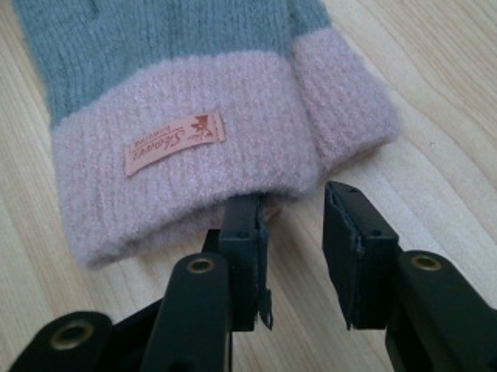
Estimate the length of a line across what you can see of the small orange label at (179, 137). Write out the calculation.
Physical size ≈ 3.3 cm
Opposite edges: (126, 157), (221, 122)
Size in the image = √((221 − 126)² + (157 − 122)²) = 101 px
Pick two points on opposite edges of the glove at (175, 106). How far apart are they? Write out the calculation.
Physical size ≈ 9.1 cm
Opposite edges: (52, 134), (292, 81)
Size in the image = √((292 − 52)² + (134 − 81)²) = 246 px
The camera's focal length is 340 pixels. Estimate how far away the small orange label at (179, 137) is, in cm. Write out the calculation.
Distance = focal length × physical size ÷ size in the image = 340 × 3.3 ÷ 101 = 11.1 cm
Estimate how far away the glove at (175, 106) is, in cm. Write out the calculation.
Distance = focal length × physical size ÷ size in the image = 340 × 9.1 ÷ 246 = 12.6 cm
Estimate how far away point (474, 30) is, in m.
0.147
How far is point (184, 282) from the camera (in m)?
0.063
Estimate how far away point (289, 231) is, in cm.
12.7
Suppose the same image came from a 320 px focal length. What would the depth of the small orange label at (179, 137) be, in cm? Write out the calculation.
Distance = focal length × physical size ÷ size in the image = 320 × 3.3 ÷ 101 = 10.5 cm
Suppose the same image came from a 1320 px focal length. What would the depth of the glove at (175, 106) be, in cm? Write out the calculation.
Distance = focal length × physical size ÷ size in the image = 1320 × 9.1 ÷ 246 = 48.8 cm
